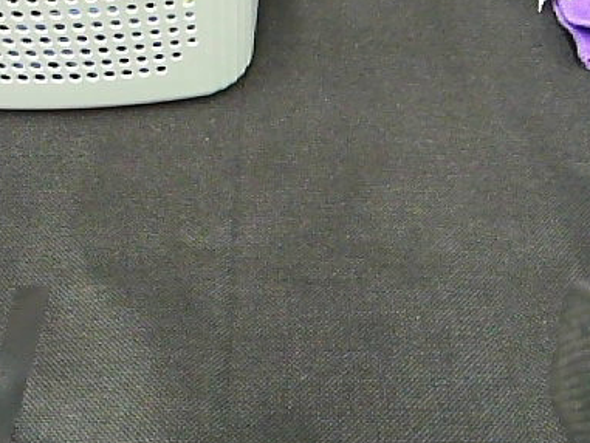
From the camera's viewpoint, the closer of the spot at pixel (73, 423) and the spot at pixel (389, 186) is the spot at pixel (73, 423).
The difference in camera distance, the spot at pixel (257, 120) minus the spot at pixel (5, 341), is 7.7 cm.
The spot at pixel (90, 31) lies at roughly 38.4 cm from the camera.
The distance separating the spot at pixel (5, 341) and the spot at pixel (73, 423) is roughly 5.3 cm.
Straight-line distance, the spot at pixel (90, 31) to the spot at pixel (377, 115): 16.7 cm.
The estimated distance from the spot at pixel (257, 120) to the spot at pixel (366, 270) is 11.2 cm.
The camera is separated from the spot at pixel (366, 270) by 38.4 cm.
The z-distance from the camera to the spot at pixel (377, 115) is 43.8 cm.
